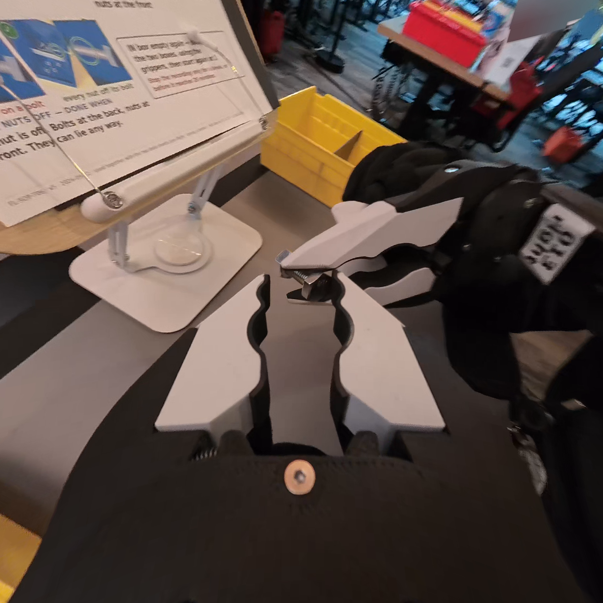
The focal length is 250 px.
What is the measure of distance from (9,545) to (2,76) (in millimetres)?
292

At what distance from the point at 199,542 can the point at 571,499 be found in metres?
0.403

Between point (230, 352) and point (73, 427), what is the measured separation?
0.911ft

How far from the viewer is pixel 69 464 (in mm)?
232

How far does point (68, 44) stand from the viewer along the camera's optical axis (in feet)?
0.555

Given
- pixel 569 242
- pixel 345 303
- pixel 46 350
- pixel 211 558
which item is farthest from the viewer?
pixel 46 350

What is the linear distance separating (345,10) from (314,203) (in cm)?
357.7

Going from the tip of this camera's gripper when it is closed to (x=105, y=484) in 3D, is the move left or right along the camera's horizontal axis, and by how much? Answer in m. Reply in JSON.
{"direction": "left", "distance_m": 0.040}

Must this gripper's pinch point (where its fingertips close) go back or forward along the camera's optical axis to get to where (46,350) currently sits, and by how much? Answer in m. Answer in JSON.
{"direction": "forward", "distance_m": 0.120}

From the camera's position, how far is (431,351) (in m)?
0.083

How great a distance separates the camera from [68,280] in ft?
1.031

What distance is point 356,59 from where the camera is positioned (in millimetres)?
3449

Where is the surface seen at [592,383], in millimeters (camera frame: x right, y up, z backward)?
(321, -90, -279)

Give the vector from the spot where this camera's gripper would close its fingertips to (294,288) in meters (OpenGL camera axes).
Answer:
(-0.011, 0.006, -0.247)

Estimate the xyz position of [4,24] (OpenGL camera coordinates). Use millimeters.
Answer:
(-173, 161, -147)

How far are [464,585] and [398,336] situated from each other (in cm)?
6.0

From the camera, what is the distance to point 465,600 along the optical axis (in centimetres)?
3.6

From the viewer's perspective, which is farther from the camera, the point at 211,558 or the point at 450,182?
the point at 450,182

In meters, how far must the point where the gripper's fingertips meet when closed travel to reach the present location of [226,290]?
0.241

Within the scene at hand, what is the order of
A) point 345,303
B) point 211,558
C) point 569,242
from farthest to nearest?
point 569,242 → point 345,303 → point 211,558

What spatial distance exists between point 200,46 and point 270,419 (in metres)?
0.389

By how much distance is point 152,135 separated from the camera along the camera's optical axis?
20.7 cm

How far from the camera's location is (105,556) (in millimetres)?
40

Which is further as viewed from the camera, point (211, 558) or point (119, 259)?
point (119, 259)

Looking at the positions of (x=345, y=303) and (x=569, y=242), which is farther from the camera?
(x=569, y=242)

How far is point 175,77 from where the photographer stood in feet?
0.731

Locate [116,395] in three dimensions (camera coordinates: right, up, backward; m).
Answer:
(-0.196, -0.100, -0.268)
